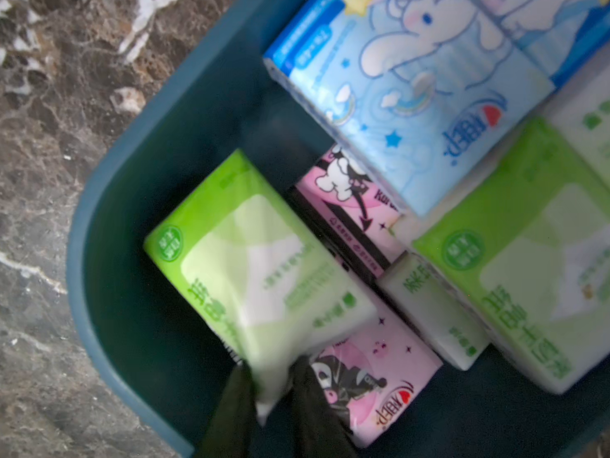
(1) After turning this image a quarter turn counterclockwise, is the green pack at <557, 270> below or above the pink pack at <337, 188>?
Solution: above
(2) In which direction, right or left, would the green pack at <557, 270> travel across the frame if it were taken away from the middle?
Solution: right
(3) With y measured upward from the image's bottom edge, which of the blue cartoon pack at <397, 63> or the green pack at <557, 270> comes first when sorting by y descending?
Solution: the blue cartoon pack
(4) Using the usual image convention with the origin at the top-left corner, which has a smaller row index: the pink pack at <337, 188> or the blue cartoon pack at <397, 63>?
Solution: the blue cartoon pack
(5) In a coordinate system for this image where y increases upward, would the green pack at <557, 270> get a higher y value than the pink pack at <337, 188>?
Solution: no
